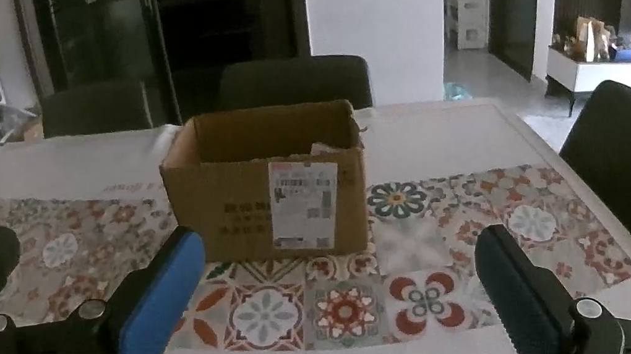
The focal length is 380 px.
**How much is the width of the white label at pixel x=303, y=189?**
2.9 inches

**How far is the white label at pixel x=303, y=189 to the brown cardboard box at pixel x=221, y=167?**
3.7 inches

